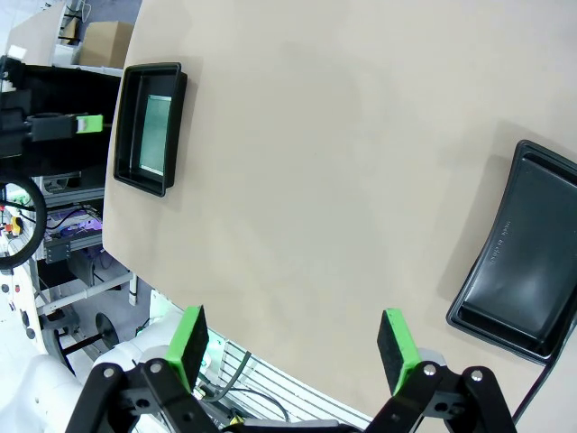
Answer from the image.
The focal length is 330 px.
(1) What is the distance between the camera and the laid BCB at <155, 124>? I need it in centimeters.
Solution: 45 cm
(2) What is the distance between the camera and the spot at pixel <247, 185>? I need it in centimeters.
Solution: 40 cm
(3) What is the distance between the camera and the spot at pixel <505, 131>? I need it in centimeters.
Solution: 25 cm
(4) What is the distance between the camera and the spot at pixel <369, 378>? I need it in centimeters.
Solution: 37 cm
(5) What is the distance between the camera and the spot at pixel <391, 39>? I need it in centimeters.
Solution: 29 cm
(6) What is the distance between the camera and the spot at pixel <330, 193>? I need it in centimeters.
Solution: 35 cm
